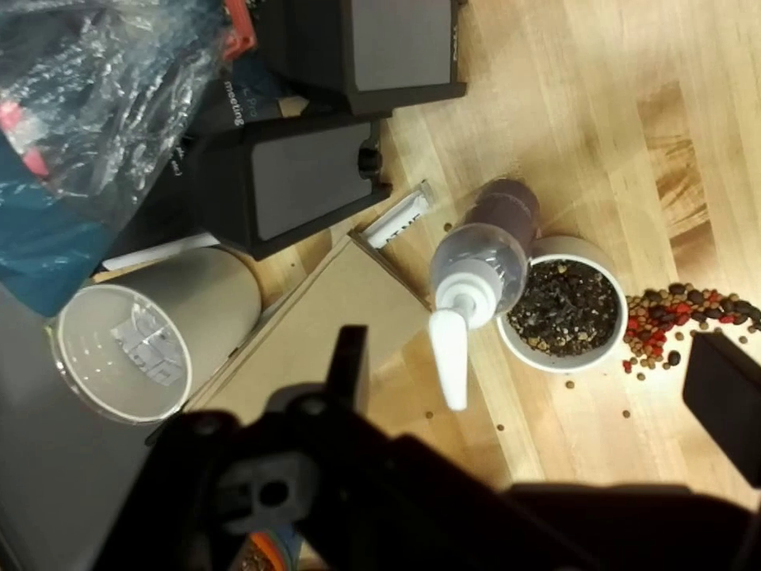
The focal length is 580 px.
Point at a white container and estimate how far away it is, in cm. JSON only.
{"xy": [191, 300], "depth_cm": 38.7}
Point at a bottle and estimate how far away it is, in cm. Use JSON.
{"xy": [480, 258], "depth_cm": 25.4}
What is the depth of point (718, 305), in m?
0.394
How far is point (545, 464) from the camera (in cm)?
47.0
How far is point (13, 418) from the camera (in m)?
1.957
